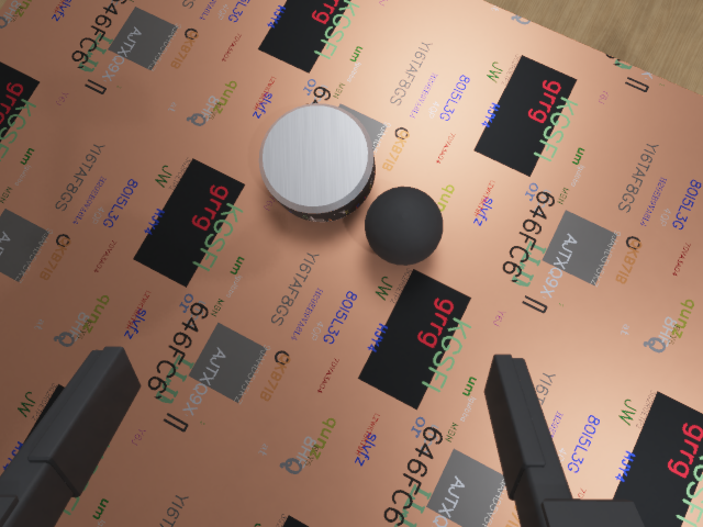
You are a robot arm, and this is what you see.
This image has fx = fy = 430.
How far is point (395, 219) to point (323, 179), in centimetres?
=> 6.6
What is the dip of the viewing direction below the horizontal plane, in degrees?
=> 80
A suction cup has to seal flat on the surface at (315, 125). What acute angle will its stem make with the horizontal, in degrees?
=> 90
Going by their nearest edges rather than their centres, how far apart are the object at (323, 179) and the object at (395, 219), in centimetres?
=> 1.2
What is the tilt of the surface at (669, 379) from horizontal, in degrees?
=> 0
